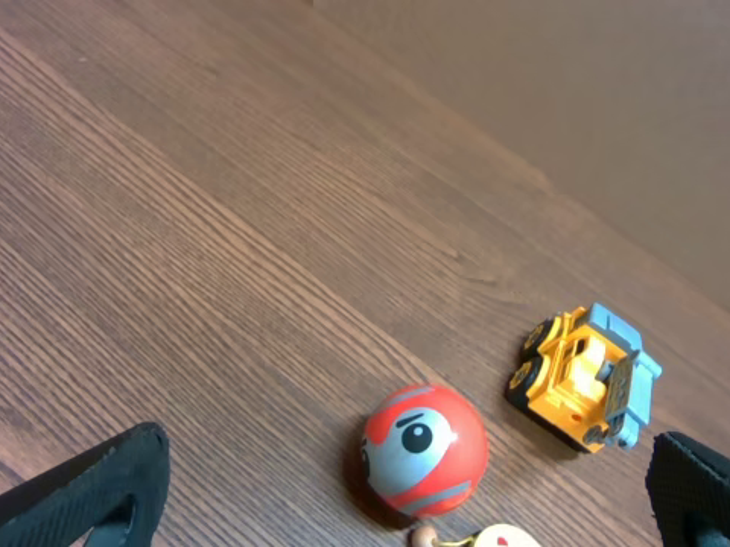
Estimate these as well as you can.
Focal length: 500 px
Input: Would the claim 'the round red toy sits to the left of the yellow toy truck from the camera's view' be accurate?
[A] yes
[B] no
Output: [A]
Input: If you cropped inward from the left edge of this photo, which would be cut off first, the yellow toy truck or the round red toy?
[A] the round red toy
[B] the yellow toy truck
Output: [A]
